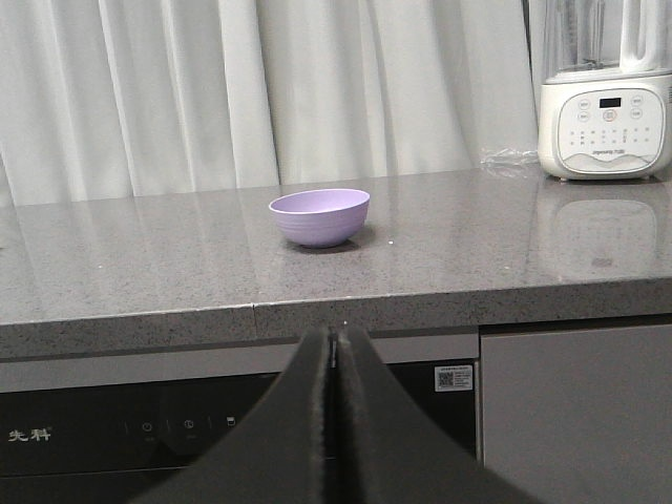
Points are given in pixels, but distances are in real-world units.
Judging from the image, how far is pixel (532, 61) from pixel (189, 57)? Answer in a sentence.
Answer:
That's roughly 69.0 centimetres.
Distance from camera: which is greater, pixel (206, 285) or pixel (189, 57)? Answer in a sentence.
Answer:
Pixel (189, 57), it's more distant.
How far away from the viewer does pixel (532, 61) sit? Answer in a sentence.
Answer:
It's 104.8 centimetres away.
